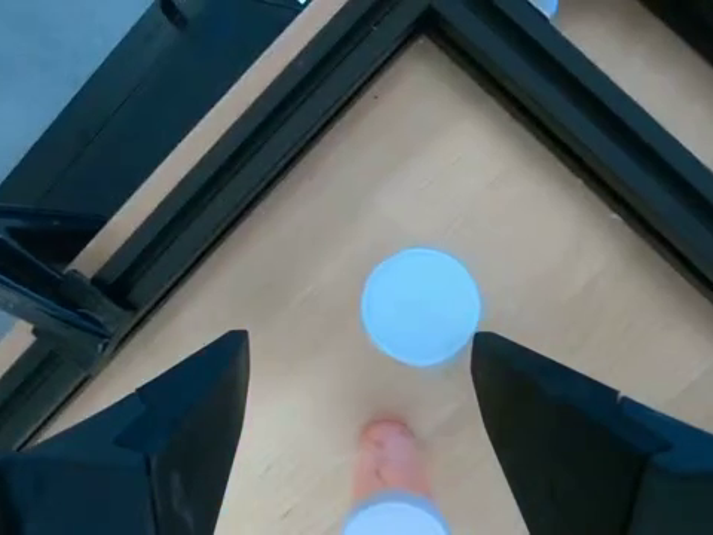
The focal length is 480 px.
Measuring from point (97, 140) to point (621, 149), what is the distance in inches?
21.66

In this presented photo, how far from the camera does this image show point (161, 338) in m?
0.17

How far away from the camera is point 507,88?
158 millimetres

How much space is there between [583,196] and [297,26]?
111 millimetres

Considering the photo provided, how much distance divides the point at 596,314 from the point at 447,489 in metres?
0.08

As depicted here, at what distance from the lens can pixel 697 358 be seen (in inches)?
6.50

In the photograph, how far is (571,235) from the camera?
16.5 cm

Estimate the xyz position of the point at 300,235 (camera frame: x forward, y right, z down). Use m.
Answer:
(0.169, -0.020, -0.011)

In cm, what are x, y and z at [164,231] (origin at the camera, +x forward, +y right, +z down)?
(15.2, -6.3, -1.2)

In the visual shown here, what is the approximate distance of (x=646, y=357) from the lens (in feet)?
0.54

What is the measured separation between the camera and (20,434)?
163 mm

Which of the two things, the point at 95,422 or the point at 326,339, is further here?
the point at 326,339

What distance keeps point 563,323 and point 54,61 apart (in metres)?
1.19

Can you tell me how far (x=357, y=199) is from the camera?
6.58 inches

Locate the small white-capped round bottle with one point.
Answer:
[421, 306]

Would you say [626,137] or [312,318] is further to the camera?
[312,318]

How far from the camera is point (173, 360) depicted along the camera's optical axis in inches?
6.79

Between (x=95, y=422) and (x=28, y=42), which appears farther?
(x=28, y=42)
